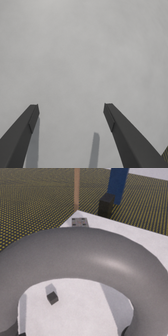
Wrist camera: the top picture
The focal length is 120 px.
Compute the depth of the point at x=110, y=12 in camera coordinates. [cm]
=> 14.6 cm
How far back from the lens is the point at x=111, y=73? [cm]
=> 14.3 cm
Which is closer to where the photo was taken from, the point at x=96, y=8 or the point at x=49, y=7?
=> the point at x=49, y=7
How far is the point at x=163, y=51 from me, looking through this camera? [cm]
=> 19.0 cm
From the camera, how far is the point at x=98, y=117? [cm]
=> 13.6 cm
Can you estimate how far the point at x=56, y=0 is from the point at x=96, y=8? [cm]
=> 5.6 cm
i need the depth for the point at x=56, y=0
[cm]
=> 11.9 cm
